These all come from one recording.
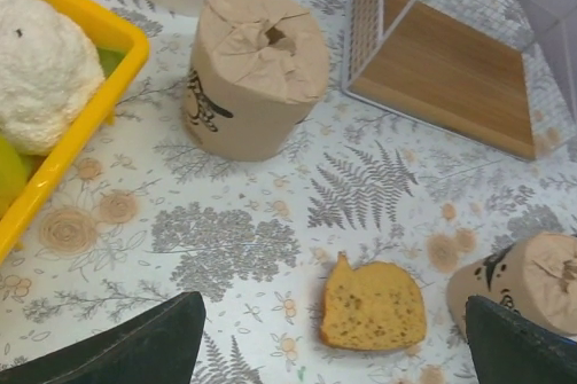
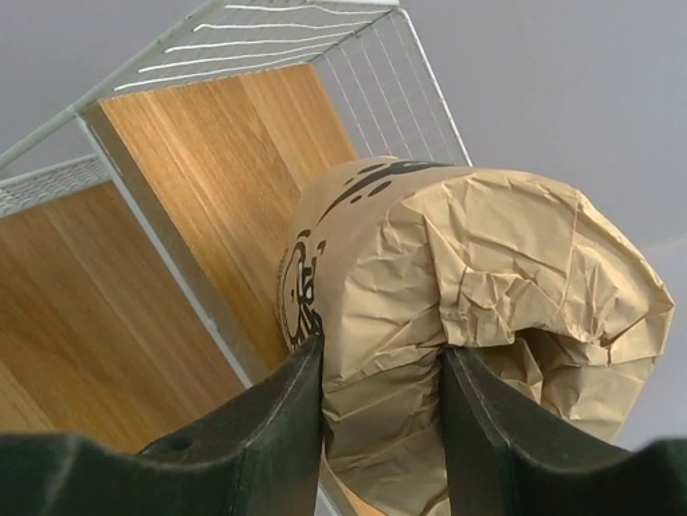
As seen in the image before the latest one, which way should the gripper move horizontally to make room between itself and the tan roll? left
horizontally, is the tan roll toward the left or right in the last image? right
